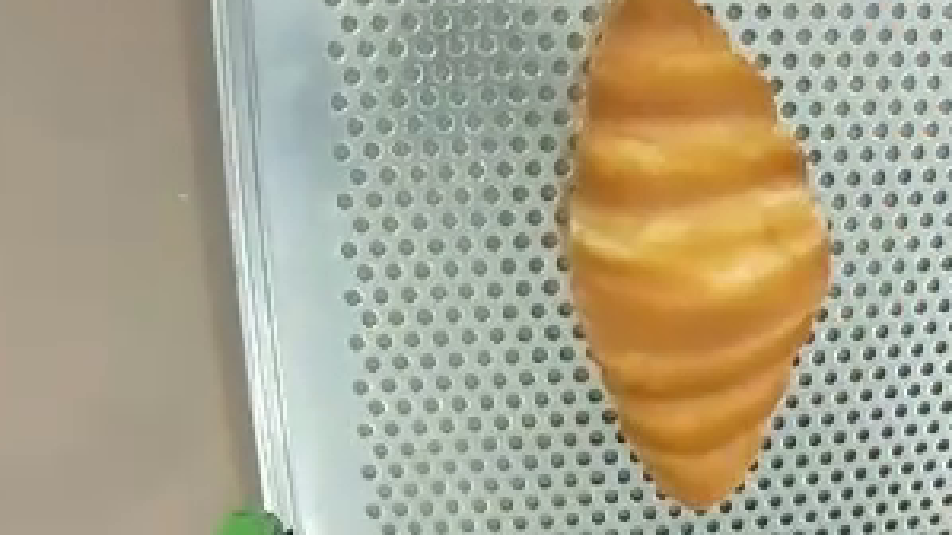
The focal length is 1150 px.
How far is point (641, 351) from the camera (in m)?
0.292
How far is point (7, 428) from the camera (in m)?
0.315
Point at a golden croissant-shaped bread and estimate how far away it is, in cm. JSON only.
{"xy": [698, 240], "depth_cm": 28.0}
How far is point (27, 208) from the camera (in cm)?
29.9
